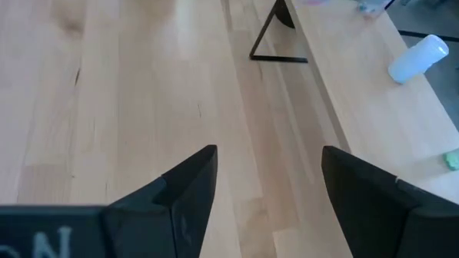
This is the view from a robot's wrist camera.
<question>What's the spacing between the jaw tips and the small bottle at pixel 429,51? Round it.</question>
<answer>30 cm</answer>
